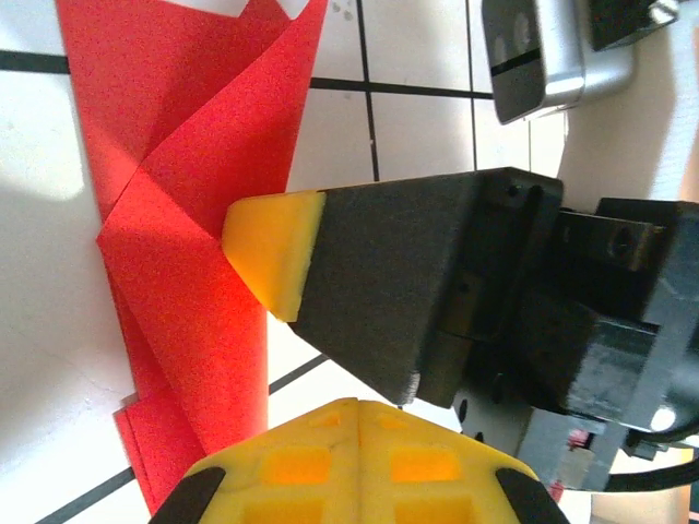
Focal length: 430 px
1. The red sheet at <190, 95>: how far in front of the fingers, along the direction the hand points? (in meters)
~0.056 m.
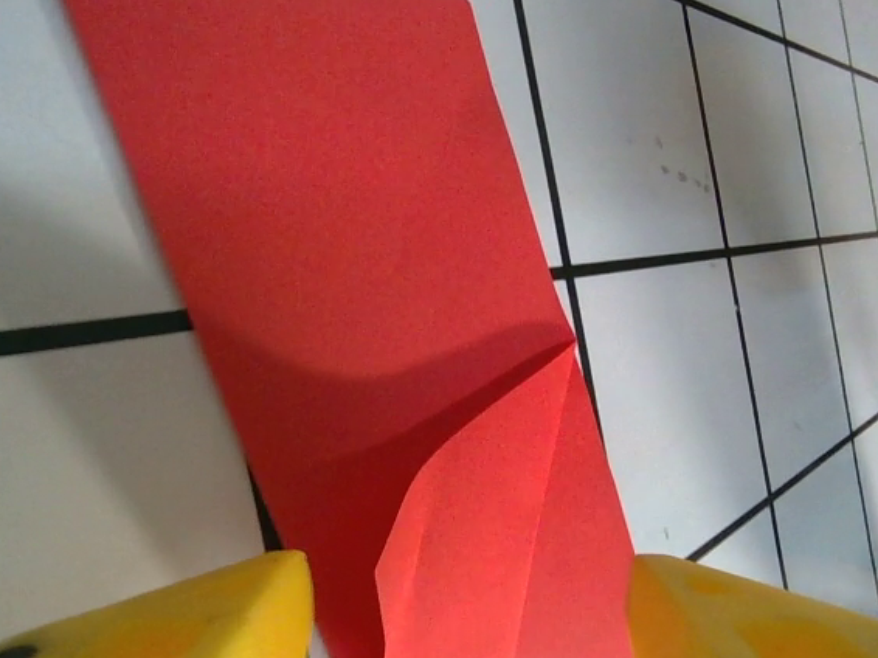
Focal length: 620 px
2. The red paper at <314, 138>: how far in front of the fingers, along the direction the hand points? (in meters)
~0.066 m.
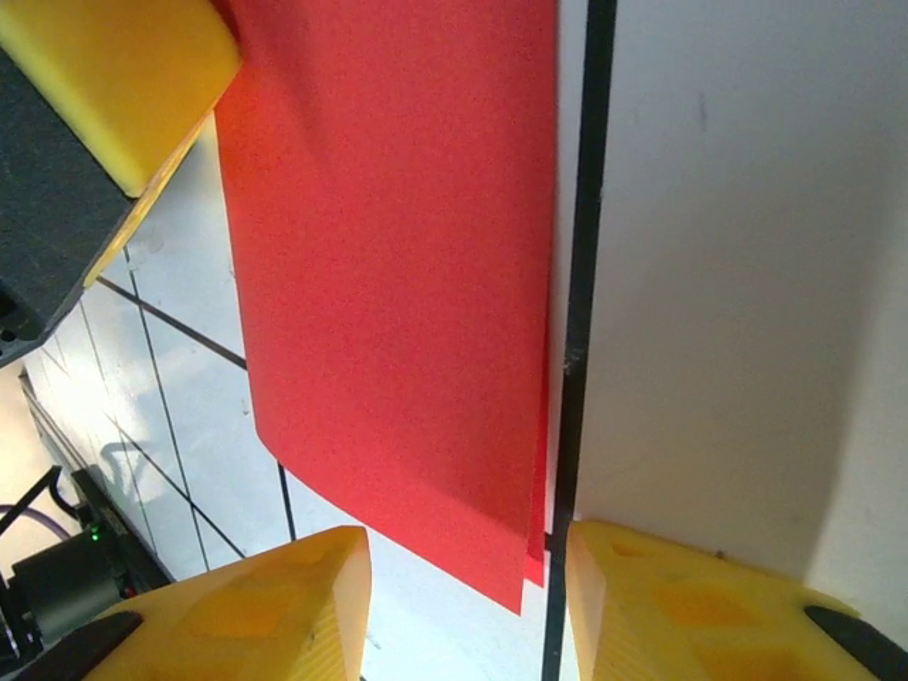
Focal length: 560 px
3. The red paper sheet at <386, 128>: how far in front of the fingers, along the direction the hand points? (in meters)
~0.034 m.
